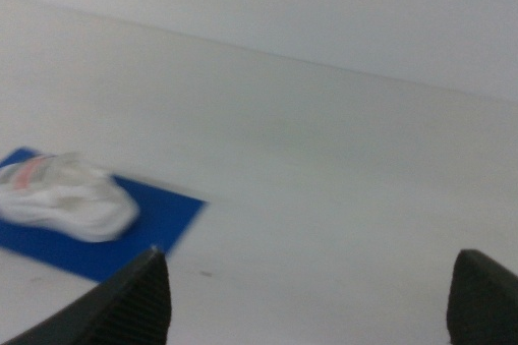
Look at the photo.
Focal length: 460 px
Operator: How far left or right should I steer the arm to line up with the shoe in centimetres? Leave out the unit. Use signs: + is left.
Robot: 17.6
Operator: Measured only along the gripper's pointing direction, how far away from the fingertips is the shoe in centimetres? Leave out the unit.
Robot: 21.2
